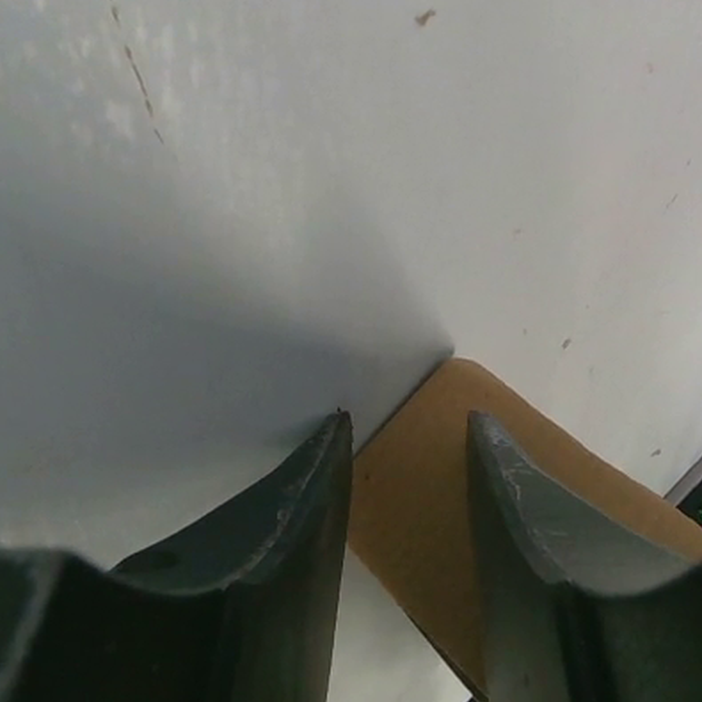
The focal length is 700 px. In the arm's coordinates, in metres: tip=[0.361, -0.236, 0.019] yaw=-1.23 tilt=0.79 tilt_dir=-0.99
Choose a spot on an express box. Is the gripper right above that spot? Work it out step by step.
Express box: pixel (414, 535)
Where the gripper would land: (366, 382)
Gap right in the picture ≈ -0.010 m, after correcting for the viewing angle (in raw pixels, the point is right of the landing spot)
Gap up in the picture ≈ -0.022 m
Picture right, in the arm's axes = (cos(yaw), sin(yaw)) = (cos(-1.23), sin(-1.23)) = (0.334, -0.942)
Picture up, in the arm's axes = (-sin(yaw), cos(yaw)) = (0.942, 0.334)
Move = gap right · picture right + gap up · picture up = -0.010 · (0.334, -0.942) + (-0.022) · (0.942, 0.334) = (-0.024, 0.002) m
Target = tip + move = (0.361, -0.236) + (-0.024, 0.002) = (0.337, -0.234) m
Length of the move = √((-0.024)² + 0.002²) = 0.024 m
Lined up (within 0.02 m)? 0.024 ≥ 0.02, so no
